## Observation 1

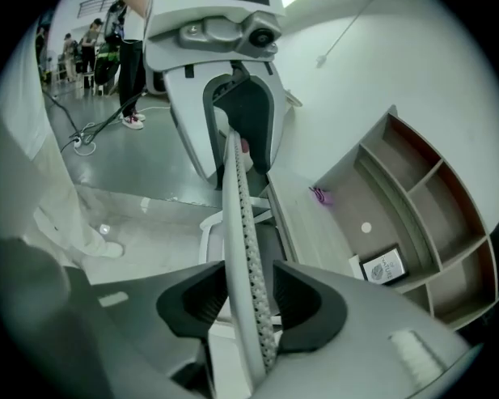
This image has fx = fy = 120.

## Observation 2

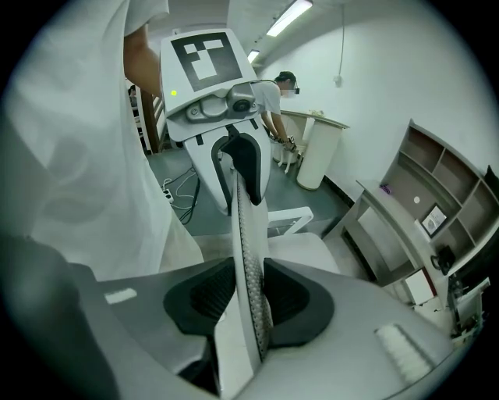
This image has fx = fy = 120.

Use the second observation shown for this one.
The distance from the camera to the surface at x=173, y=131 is 10 cm.
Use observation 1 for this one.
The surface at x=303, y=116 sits 90 cm from the camera.
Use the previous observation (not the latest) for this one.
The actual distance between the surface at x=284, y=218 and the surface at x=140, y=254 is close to 90 cm.
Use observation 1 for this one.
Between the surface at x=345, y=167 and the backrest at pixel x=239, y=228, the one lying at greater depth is the surface at x=345, y=167.
